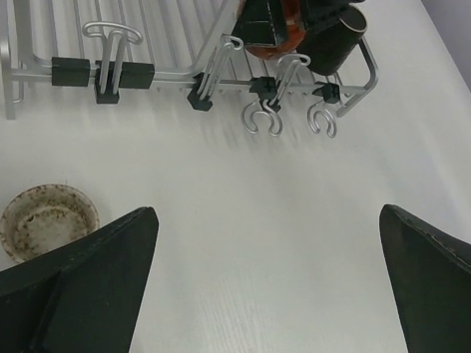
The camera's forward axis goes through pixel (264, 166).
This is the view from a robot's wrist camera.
What are the components, in mm, of the vector that starts at the fingertips and ends at the dark cup? Use camera axes x right, y down, z forward.
(81, -170, 341)
Please report the offset of the speckled beige mug from the fingertips as a signed x, y, z triple in mm along the camera axes x right, y down, z forward.
(-193, 25, 197)
